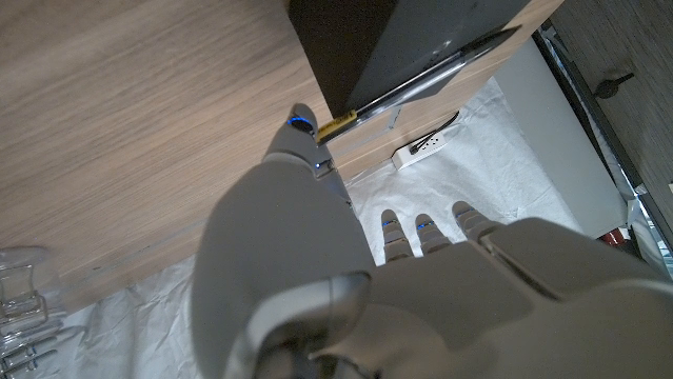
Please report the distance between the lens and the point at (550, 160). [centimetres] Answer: That's 140.8 centimetres.
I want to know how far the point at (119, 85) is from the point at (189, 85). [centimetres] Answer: Roughly 3.8 centimetres in a straight line.
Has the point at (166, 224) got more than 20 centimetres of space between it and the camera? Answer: Yes.
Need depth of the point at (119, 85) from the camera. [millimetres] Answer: About 146 millimetres.
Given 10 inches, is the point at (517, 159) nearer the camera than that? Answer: No.
